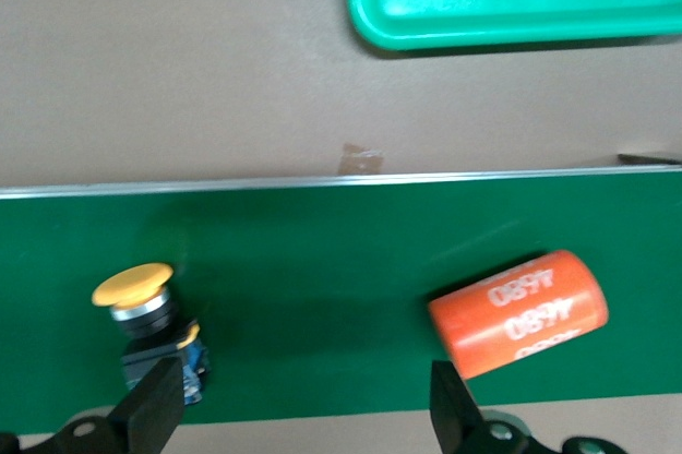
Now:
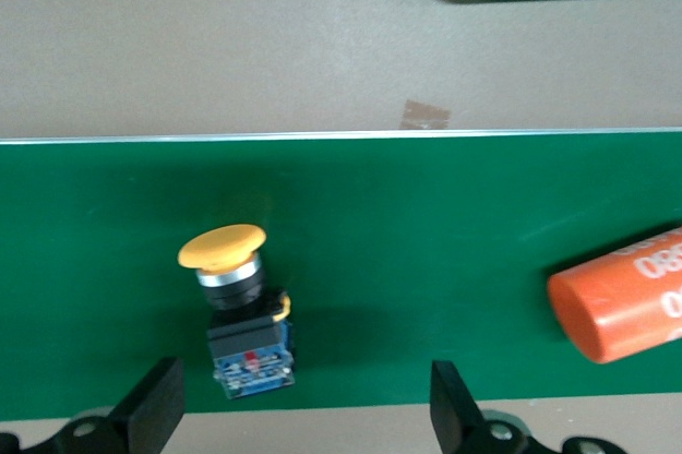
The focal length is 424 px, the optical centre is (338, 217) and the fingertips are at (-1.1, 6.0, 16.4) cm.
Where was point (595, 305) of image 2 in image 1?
[452, 330]
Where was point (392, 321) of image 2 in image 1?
[295, 344]
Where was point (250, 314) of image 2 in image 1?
[159, 342]
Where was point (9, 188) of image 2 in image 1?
out of view
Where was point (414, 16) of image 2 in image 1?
[347, 71]
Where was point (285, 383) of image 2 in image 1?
[192, 401]
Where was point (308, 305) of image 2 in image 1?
[222, 330]
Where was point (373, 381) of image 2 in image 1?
[276, 397]
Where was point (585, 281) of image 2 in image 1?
[448, 308]
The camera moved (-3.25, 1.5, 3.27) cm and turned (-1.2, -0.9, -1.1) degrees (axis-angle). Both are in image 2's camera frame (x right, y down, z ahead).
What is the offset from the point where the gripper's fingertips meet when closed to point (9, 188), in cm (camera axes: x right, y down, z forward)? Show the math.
Same point in image 1: out of view, so can't triangulate
Depth by eye: about 19.6 cm
Right of the camera: about -15.5 cm
Down from the camera: about -1.4 cm
Offset = (right, down, depth) - fingertips = (-15.5, -1.4, 19.6) - (-1.1, 6.0, 16.4) = (-14.4, -7.4, 3.2) cm
Between the fingers? no
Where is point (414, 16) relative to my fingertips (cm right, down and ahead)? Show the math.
Same point in image 1: (347, 71)
Lens distortion: small
With the camera's turn undone = (347, 71) rotated by (1.2, 0.9, 1.1) degrees = (357, 61)
Parallax in x = 357 - 414 = -57 px
Pixels from centre = 357 - 338 = 19 px
Depth = (focal length * move right - pixels from centre * move ahead) / parallax = (424 * (-3.25) - 19 * 3.27) / (-57) = (-1378 - 62.13) / (-57) = -1440.13 / (-57) = 25.3 cm
Right of the camera = (x - centre x) * depth / focal length = (414 - 338) * 25.3 / 424 = 4.5 cm
Down from the camera = (y - centre y) * depth / focal length = (16 - 217) * 25.3 / 424 = -12.0 cm
Offset = (right, down, depth) - fingertips = (4.5, -12.0, 25.3) - (-1.1, 6.0, 16.4) = (5.6, -18.0, 8.9) cm
Between the fingers? no
